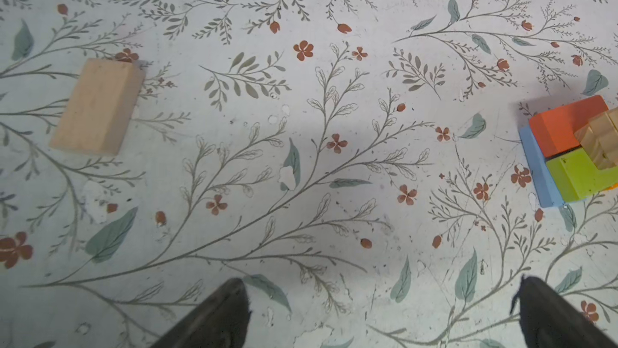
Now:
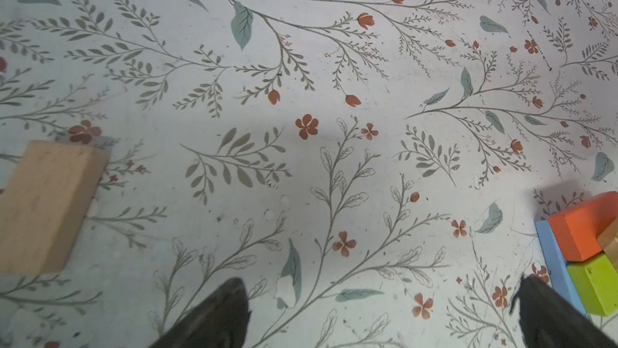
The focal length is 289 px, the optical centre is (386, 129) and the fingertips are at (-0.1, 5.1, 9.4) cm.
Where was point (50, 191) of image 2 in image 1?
[103, 94]
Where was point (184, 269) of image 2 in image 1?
[205, 158]
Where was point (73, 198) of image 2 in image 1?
[120, 99]
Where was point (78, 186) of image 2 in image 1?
[123, 91]
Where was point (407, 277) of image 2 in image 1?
[393, 171]
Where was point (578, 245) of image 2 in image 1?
[554, 139]
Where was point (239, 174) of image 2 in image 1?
[247, 88]
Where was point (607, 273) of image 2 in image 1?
[583, 163]
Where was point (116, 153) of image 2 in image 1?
[150, 72]
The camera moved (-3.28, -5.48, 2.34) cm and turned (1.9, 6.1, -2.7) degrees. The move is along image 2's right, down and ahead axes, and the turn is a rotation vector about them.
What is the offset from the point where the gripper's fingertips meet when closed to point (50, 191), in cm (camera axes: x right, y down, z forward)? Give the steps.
Same point in image 1: (103, 94)
Lens distortion: small
With the camera's turn undone = (103, 94) rotated by (-1.9, -6.1, 2.7) degrees = (39, 84)
Shift in y = 84 − 191 = -107 px
Pixels from centre = 84 − 129 = -45 px
Depth = (focal length × move down − pixels from centre × move ahead) / shift = (289 × (-5.48) − (-45) × 2.34) / (-107) = (-1583.72 − (-105.3)) / (-107) = -1478.42 / (-107) = 13.8 cm
Right of the camera ≈ -16.1 cm
Down from the camera ≈ 2.8 cm
Offset = (right, down, depth) − fingertips = (-16.1, 2.8, 13.8) − (-0.1, 5.1, 9.4) = (-16.0, -2.3, 4.4) cm
Between the fingers? no
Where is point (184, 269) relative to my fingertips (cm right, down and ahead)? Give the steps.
Same point in image 1: (205, 158)
Lens distortion: small
With the camera's turn undone = (205, 158) rotated by (-1.9, -6.1, 2.7) degrees = (157, 160)
Shift in y = 160 − 269 = -109 px
Pixels from centre = 160 − 129 = 31 px
Depth = (focal length × move down − pixels from centre × move ahead) / shift = (289 × (-5.48) − 31 × 2.34) / (-109) = (-1583.72 − 72.54) / (-109) = -1656.26 / (-109) = 15.2 cm
Right of the camera ≈ -10.6 cm
Down from the camera ≈ 6.9 cm
Offset = (right, down, depth) − fingertips = (-10.6, 6.9, 15.2) − (-0.1, 5.1, 9.4) = (-10.5, 1.8, 5.8) cm
Between the fingers? no
